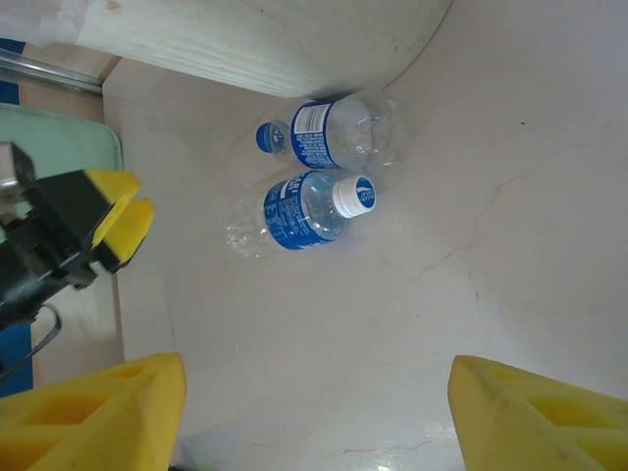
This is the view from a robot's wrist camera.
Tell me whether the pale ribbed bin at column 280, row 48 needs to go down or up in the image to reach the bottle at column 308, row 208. down
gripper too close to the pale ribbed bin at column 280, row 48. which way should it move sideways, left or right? right
